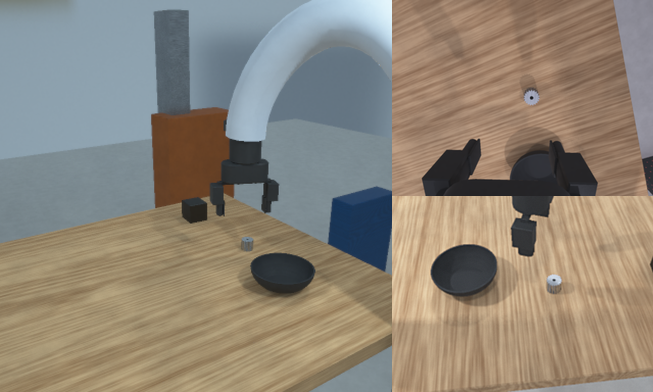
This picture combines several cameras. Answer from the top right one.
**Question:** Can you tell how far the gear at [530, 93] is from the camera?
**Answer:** The z-distance from the camera to the gear at [530, 93] is 22.9cm.

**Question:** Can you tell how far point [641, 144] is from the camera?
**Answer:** The z-distance from the camera to point [641, 144] is 121.9cm.

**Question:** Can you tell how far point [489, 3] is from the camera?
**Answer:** The z-distance from the camera to point [489, 3] is 21.3cm.

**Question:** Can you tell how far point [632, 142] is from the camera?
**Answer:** The z-distance from the camera to point [632, 142] is 27.6cm.

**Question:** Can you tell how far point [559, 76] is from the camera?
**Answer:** The z-distance from the camera to point [559, 76] is 24.2cm.

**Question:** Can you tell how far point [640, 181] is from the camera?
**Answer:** The z-distance from the camera to point [640, 181] is 30.3cm.

